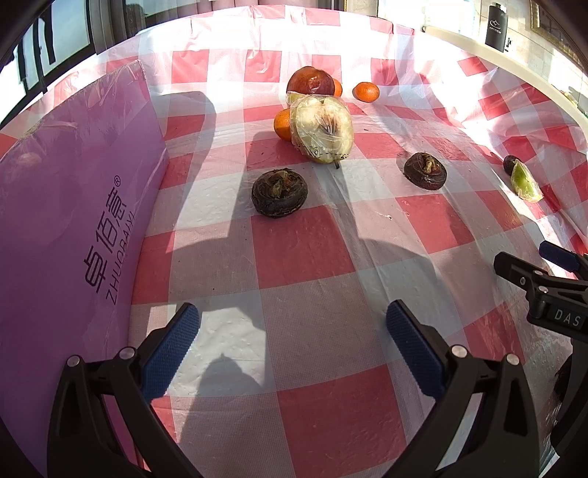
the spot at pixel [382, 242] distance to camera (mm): 142
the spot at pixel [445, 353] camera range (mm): 61
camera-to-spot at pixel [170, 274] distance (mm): 129
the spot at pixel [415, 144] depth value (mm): 227
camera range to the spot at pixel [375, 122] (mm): 257
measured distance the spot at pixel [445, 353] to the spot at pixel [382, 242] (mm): 90
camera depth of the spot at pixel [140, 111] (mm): 126
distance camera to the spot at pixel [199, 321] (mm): 109
